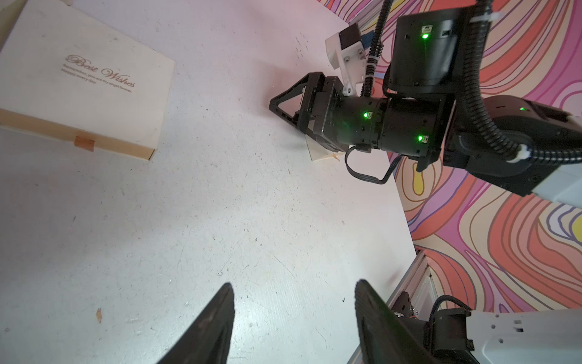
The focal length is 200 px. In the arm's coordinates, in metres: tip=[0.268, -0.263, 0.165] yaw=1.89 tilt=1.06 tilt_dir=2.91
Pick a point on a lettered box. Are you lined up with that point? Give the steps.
Lettered box: at (85, 79)
Spot straight below the gripper: (186, 277)
Error right in the picture ≈ -0.107 m
Error up in the picture ≈ 0.133 m
Picture right, in the arm's axes = (cos(yaw), sin(yaw)) = (cos(1.89), sin(1.89)) = (-0.314, 0.949)
Picture up, in the arm's axes = (-sin(yaw), cos(yaw)) = (-0.949, -0.314)
Move = error right · picture right + error up · picture up = -0.107 · (-0.314, 0.949) + 0.133 · (-0.949, -0.314) = (-0.093, -0.143) m
Goal = tip + move = (0.268, -0.263) + (-0.093, -0.143) = (0.175, -0.406) m
Distance to move = √((-0.093)² + (-0.143)²) = 0.171 m
Lined up (within 0.02 m)? 0.171 ≥ 0.02, so no
